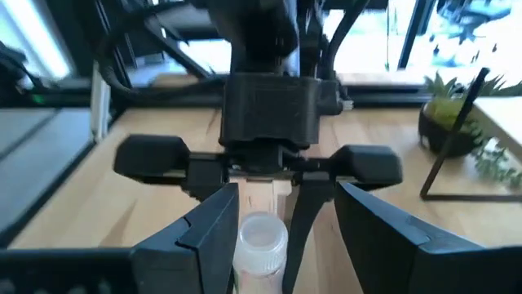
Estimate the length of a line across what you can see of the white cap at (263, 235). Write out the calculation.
Actual size ~ 3.3 cm
Edge pixels: (256, 275), (268, 213)
Size in pixels = sqrt((268 - 256)**2 + (275 - 213)**2) = 63 px
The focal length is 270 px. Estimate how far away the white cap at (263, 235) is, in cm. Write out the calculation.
Distance from the camera = focal length * actual size / size in pixels = 270 * 3.3 / 63 = 14.1 cm
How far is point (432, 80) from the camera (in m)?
0.426
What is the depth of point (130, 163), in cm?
15.2
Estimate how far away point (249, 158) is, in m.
0.160
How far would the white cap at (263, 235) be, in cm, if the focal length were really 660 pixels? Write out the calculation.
Distance from the camera = focal length * actual size / size in pixels = 660 * 3.3 / 63 = 34.6 cm
